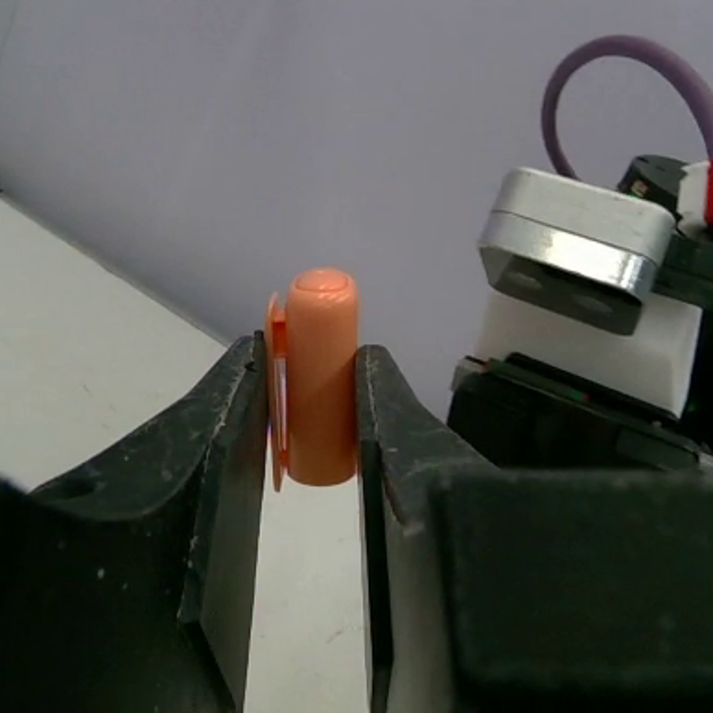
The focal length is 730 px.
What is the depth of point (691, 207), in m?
0.178
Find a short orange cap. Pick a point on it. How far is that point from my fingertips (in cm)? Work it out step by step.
Where the fingertips would meet: pixel (314, 359), depth ≈ 14.9 cm
Short orange cap: pixel (317, 373), depth ≈ 14.0 cm
Ahead = object depth - fingertip depth = 14.0 - 14.9 = -0.9 cm
Right of the fingertips ≈ 0.1 cm
Down from the fingertips ≈ 0.2 cm
Total distance = √(ahead² + right² + down²) = √((-0.9)² + 0.1² + 0.2²) = 0.9 cm
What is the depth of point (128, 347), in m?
0.661
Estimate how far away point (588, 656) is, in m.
0.030
